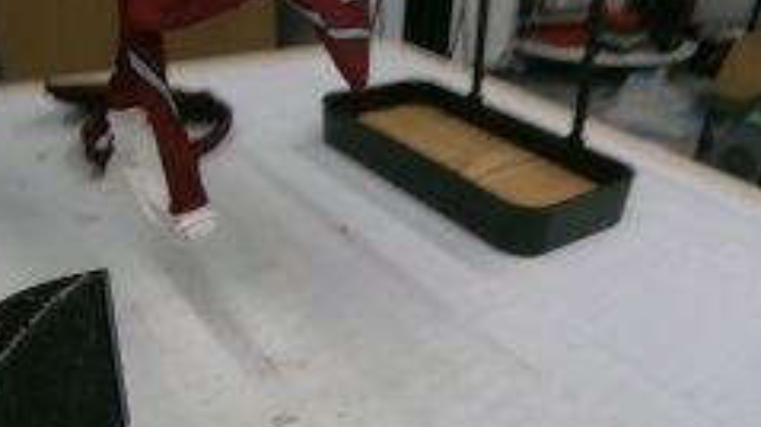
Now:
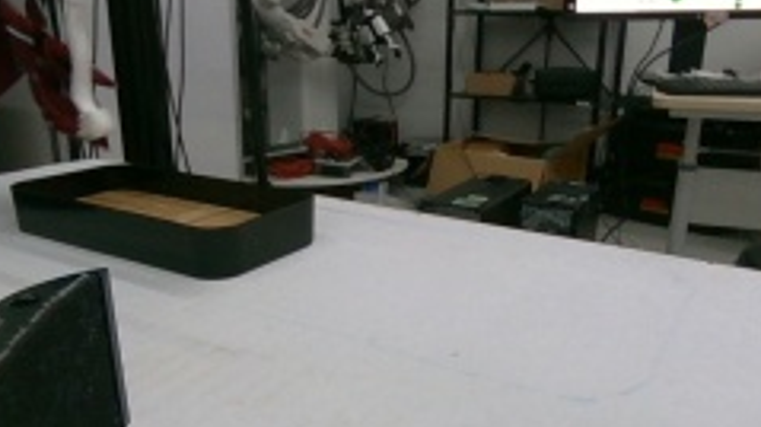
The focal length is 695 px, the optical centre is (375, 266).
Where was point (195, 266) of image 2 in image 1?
[499, 235]
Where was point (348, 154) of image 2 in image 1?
[631, 29]
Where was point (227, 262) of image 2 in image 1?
[534, 241]
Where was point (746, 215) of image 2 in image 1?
out of view
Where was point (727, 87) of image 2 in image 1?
out of view
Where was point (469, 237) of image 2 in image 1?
out of view
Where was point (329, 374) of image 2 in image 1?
out of view
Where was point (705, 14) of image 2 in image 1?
out of view
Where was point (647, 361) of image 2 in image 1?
out of view
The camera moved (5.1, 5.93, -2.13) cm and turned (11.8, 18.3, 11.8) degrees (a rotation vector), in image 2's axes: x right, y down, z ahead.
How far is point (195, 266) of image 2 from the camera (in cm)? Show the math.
Match in image 1: (499, 235)
Lens distortion: small
Without the rotation = (499, 235) rotated by (-11.8, -18.3, -11.8) degrees = (282, 377)
Shift in y = 377 - 266 = 111 px
Pixels from centre = 377 - 266 = 111 px
Depth = (focal length · move down - pixels from centre · move ahead) / shift = (695 · 5.93 - 111 · (-2.13)) / 111 = (4121.35 - (-236.43)) / 111 = 4357.78 / 111 = 39.3 cm
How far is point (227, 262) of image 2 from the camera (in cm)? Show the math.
Match in image 1: (534, 241)
Lens distortion: small
Without the rotation = (534, 241) rotated by (-11.8, -18.3, -11.8) degrees = (317, 376)
Shift in y = 376 - 262 = 114 px
Pixels from centre = 376 - 266 = 110 px
Depth = (focal length · move down - pixels from centre · move ahead) / shift = (695 · 5.93 - 110 · (-2.13)) / 114 = (4121.35 - (-234.3)) / 114 = 4355.65 / 114 = 38.2 cm
